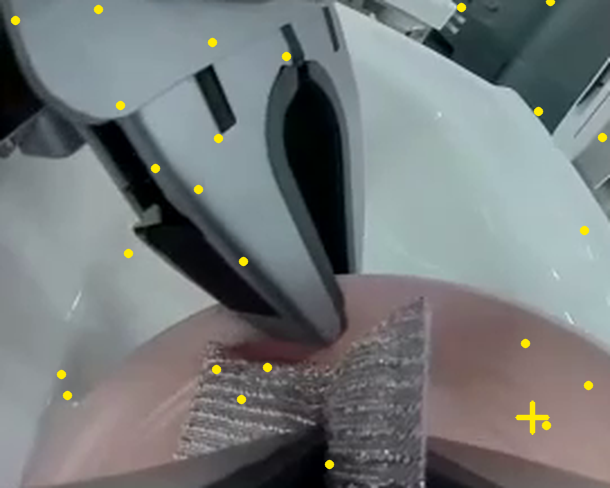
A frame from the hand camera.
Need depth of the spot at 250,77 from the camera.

7.0 cm

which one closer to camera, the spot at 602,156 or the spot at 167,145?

the spot at 167,145

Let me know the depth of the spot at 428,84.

23.9 cm

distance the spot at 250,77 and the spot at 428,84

21.8 cm

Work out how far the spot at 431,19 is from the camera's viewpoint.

52.5 cm

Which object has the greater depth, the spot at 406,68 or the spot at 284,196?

the spot at 406,68

